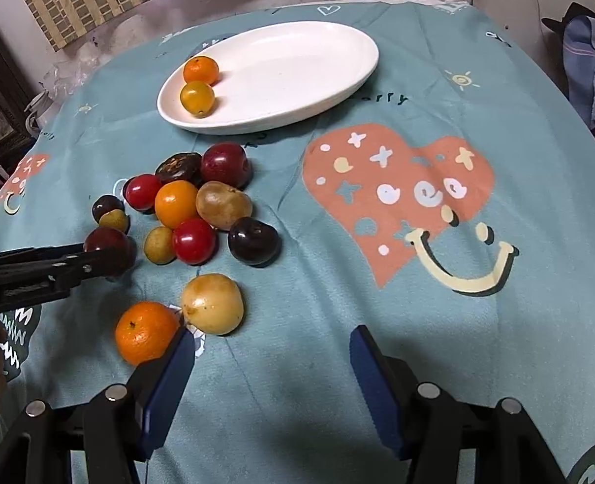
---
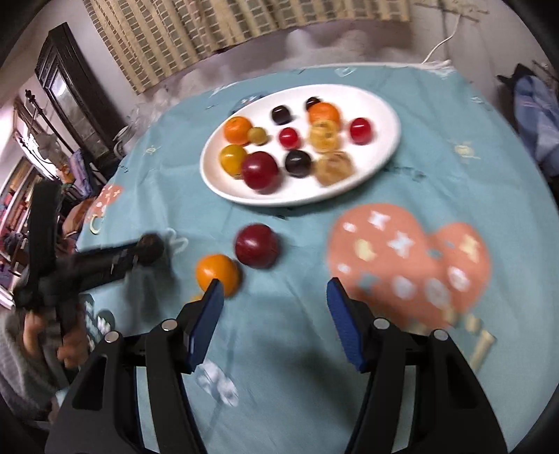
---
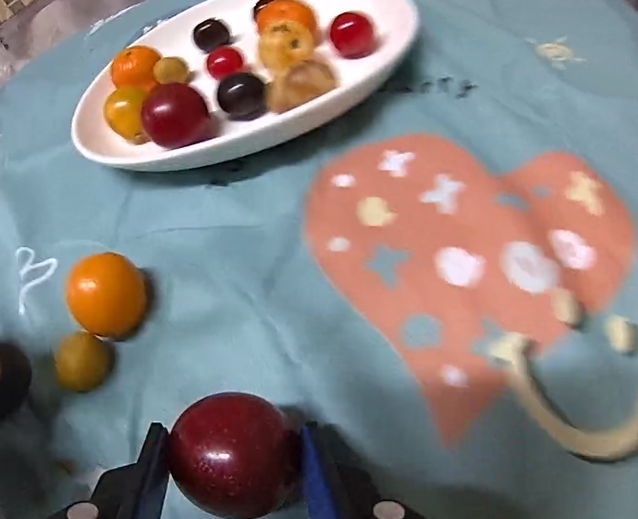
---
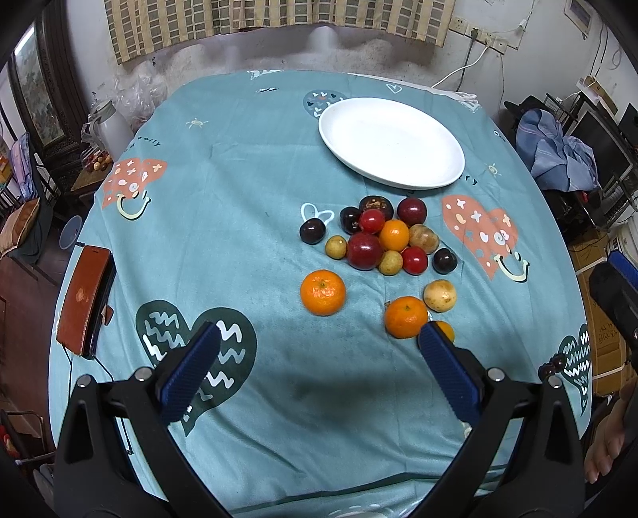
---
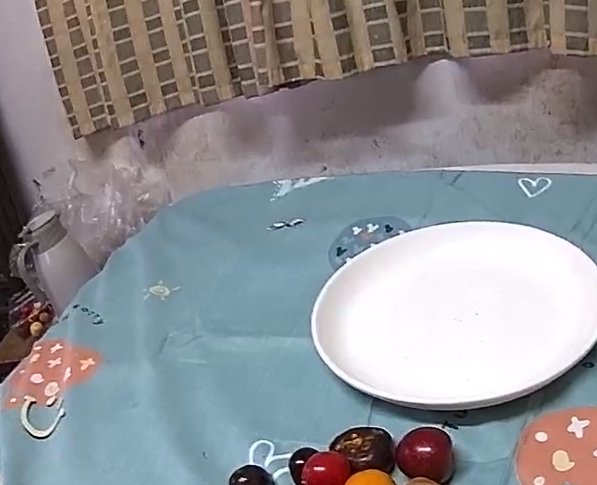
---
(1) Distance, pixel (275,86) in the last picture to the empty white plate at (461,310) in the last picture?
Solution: 76.5 centimeters or so.
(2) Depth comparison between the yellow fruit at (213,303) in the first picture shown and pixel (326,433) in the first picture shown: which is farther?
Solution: It would be the yellow fruit at (213,303) in the first picture shown.
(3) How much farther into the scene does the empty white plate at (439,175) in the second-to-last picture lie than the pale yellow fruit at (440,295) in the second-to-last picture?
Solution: Close to 11.6 centimeters.
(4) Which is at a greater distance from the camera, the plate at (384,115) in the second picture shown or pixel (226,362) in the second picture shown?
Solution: The plate at (384,115) in the second picture shown lies farther out.
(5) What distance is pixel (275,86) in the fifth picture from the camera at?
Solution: That's 109.5 centimeters.
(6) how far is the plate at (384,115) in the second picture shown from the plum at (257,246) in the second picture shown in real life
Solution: Somewhere around 21.5 centimeters.
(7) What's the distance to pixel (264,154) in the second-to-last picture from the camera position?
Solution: Looks like 35.6 centimeters.
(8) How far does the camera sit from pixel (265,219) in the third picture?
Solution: Pixel (265,219) in the third picture sits about 19.5 centimeters away.
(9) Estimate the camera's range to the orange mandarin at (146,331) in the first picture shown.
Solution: Roughly 15.7 centimeters.
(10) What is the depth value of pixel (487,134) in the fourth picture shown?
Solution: Estimated at 43.5 centimeters.
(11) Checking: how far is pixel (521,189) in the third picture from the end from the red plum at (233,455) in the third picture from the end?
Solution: Just about 15.5 centimeters.
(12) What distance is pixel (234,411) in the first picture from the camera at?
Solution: 15.0 centimeters or so.
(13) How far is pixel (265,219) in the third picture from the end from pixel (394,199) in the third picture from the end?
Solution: Straight line: 6.1 centimeters.
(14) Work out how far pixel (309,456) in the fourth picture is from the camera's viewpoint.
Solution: Somewhere near 17.4 centimeters.
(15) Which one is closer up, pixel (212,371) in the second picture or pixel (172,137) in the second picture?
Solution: pixel (212,371) in the second picture
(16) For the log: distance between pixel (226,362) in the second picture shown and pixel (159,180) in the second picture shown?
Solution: The distance is about 31.9 centimeters.
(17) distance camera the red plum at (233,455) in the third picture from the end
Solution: Roughly 9.6 centimeters.
